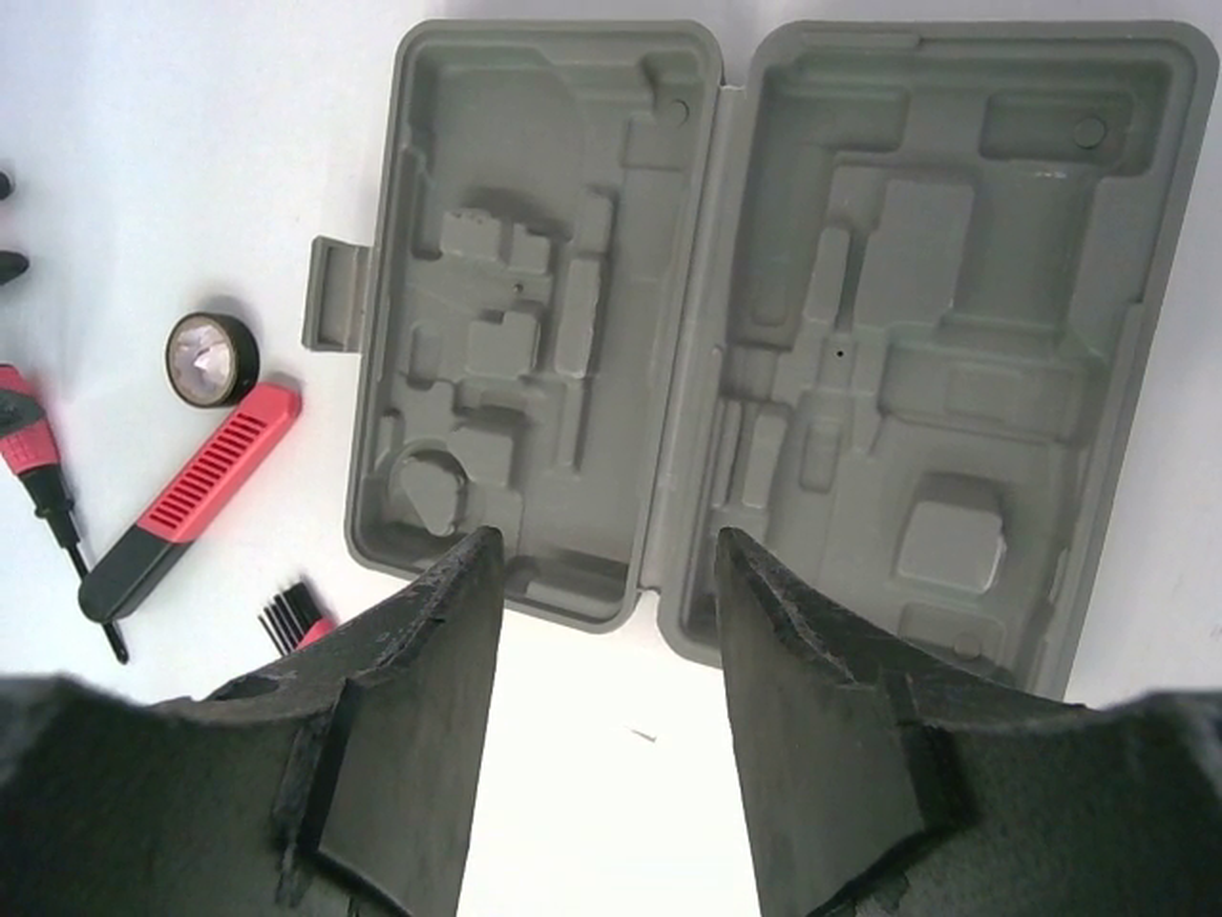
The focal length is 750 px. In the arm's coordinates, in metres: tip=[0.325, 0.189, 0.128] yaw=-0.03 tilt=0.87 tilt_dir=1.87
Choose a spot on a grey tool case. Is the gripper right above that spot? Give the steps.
Grey tool case: at (825, 306)
Going straight down, the gripper lands at: (721, 484)
Gap right in the picture ~ 0.031 m
Gap up in the picture ~ 0.057 m
Picture right, in the arm's axes = (cos(yaw), sin(yaw)) = (cos(-0.03), sin(-0.03)) = (1.000, -0.030)
Picture up, in the arm's axes = (-sin(yaw), cos(yaw)) = (0.030, 1.000)
Move = gap right * picture right + gap up * picture up = 0.031 * (1.000, -0.030) + 0.057 * (0.030, 1.000) = (0.033, 0.056) m
Target = tip + move = (0.325, 0.189) + (0.033, 0.056) = (0.358, 0.245) m
Length of the move = sqrt(0.033**2 + 0.056**2) = 0.065 m
Lined up (within 0.02 m)? 0.065 >= 0.02, so no
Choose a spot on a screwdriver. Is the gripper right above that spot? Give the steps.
Screwdriver: at (27, 440)
Going straight down, the gripper lands at: (721, 484)
Gap right in the picture ~ -0.348 m
Gap up in the picture ~ 0.006 m
Picture right, in the arm's axes = (cos(yaw), sin(yaw)) = (cos(-0.03), sin(-0.03)) = (1.000, -0.030)
Picture up, in the arm's axes = (-sin(yaw), cos(yaw)) = (0.030, 1.000)
Move = gap right * picture right + gap up * picture up = -0.348 * (1.000, -0.030) + 0.006 * (0.030, 1.000) = (-0.348, 0.016) m
Target = tip + move = (0.325, 0.189) + (-0.348, 0.016) = (-0.023, 0.205) m
Length of the move = sqrt((-0.348)**2 + 0.016**2) = 0.348 m
Lined up (within 0.02 m)? 0.348 >= 0.02, so no
